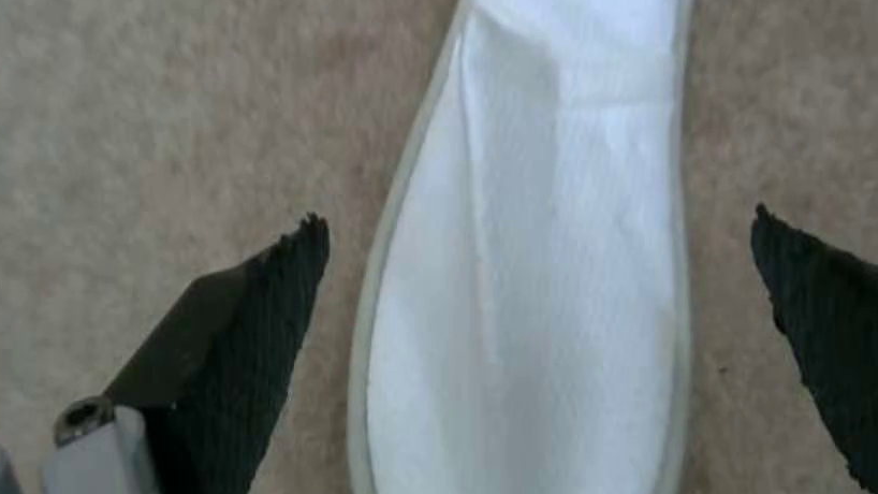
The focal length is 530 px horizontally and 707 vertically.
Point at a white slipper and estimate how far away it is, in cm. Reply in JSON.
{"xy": [553, 280], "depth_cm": 16.4}
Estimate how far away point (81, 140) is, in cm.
20.6
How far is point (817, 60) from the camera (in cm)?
21.9
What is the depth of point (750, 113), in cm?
21.2
